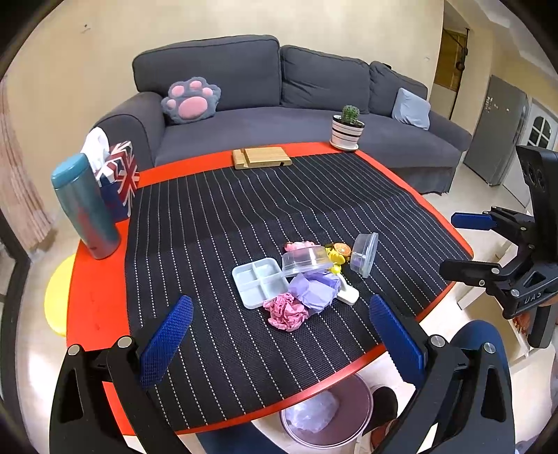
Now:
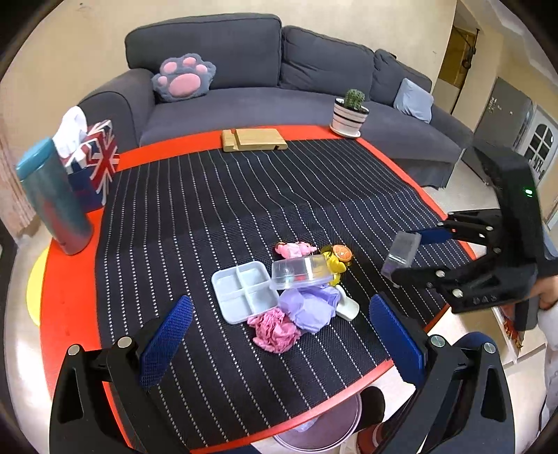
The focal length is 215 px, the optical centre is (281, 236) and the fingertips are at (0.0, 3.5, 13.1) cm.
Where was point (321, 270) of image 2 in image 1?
[323, 259]
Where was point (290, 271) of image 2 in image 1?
[297, 260]
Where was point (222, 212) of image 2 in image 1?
[238, 220]
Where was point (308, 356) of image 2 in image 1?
[316, 334]
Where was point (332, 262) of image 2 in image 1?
[333, 255]
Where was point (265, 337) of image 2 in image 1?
[278, 316]
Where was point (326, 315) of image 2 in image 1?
[329, 295]
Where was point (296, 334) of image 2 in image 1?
[305, 314]
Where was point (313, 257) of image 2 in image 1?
[316, 249]
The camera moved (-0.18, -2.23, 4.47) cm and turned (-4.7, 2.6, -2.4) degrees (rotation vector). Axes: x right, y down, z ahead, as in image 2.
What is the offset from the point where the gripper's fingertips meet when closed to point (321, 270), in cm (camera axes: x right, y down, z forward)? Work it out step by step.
Match in image 1: (323, 259)
Lens distortion: small
With the camera's turn undone = (323, 259) rotated by (4.7, -2.6, 2.4) degrees = (312, 243)
Parallax in y = 243 - 270 = -27 px
Pixels from centre = 243 - 236 = 7 px
Depth = (focal length * move down - pixels from centre * move ahead) / parallax = (215 * (-2.23) - 7 * 4.47) / (-27) = (-479.45 - 31.29) / (-27) = -510.74 / (-27) = 18.9 cm
Right of the camera = (x - centre x) * depth / focal length = (321 - 281) * 18.9 / 215 = 3.5 cm
Down from the camera = (y - centre y) * depth / focal length = (270 - 236) * 18.9 / 215 = 3.0 cm
From the fingertips = (right, down, depth) - fingertips = (3.5, 3.0, 18.9) - (0.0, 3.5, 13.1) = (3.5, -0.5, 5.8) cm
Between the fingers? no
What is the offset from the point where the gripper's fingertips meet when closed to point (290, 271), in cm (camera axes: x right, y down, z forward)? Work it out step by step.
Match in image 1: (297, 260)
Lens distortion: small
With the camera's turn undone = (297, 260) rotated by (4.7, -2.6, 2.4) degrees = (287, 243)
Parallax in y = 243 - 271 = -28 px
Pixels from centre = 243 - 236 = 7 px
Depth = (focal length * move down - pixels from centre * move ahead) / parallax = (215 * (-2.23) - 7 * 4.47) / (-28) = (-479.45 - 31.29) / (-28) = -510.74 / (-28) = 18.2 cm
Right of the camera = (x - centre x) * depth / focal length = (290 - 281) * 18.2 / 215 = 0.8 cm
Down from the camera = (y - centre y) * depth / focal length = (271 - 236) * 18.2 / 215 = 3.0 cm
From the fingertips = (right, down, depth) - fingertips = (0.8, 3.0, 18.2) - (0.0, 3.5, 13.1) = (0.8, -0.5, 5.1) cm
Between the fingers? no
